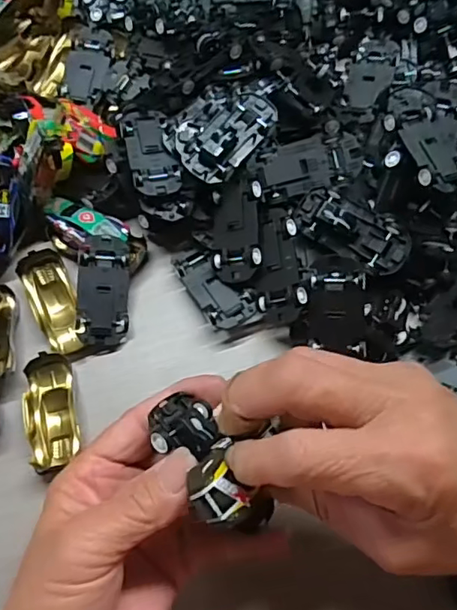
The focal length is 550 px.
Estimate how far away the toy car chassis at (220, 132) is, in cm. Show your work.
Edges: (185, 170), (261, 95)
Physical size ≈ 6.2 cm
Size in pixels = √((261 - 185)² + (170 - 95)²) = 107 px
Depth = focal length · physical size / size in pixels = 550 · 6.2 / 107 = 31.9 cm
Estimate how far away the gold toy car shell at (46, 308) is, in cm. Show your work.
Edges: (32, 250), (74, 354)
Physical size ≈ 6.7 cm
Size in pixels = √((74 - 32)² + (354 - 250)²) = 112 px
Depth = focal length · physical size / size in pixels = 550 · 6.7 / 112 = 32.9 cm
